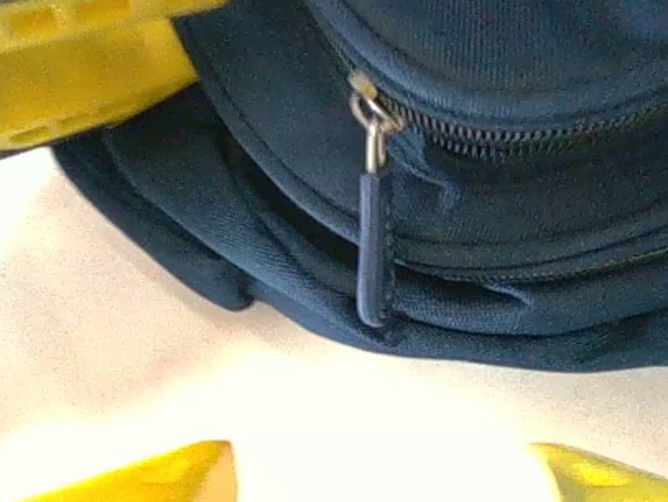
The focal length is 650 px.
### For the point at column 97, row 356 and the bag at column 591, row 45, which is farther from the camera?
the point at column 97, row 356

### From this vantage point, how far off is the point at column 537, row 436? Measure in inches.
approximately 7.5 in

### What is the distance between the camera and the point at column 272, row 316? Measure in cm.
approximately 23.7 cm

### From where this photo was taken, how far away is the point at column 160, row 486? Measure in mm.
approximately 78 mm

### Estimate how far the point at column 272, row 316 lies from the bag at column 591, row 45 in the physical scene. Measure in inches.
approximately 6.2 in

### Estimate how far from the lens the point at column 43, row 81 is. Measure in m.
approximately 0.168 m

